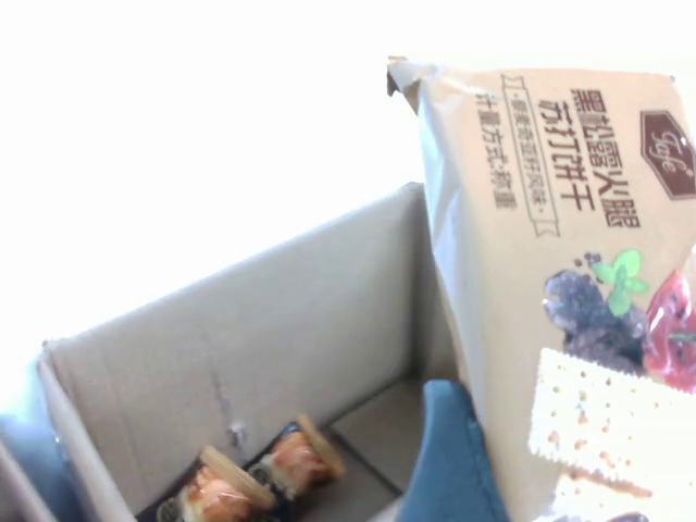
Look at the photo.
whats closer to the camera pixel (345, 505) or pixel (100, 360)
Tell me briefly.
Going with pixel (100, 360).

